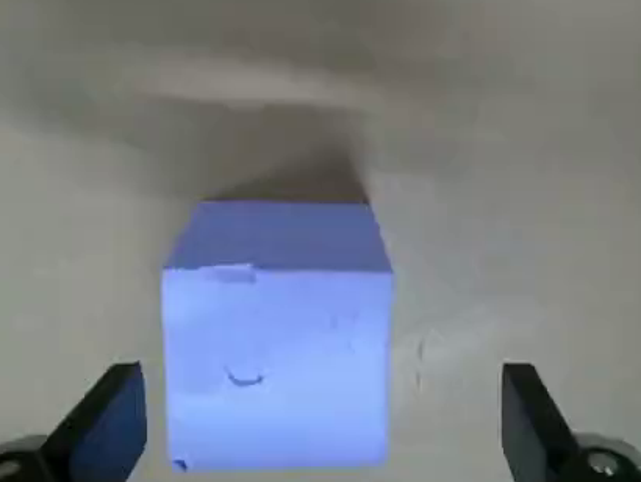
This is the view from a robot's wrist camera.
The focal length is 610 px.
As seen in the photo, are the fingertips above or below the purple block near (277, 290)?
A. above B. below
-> B
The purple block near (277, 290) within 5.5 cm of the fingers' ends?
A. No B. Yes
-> B
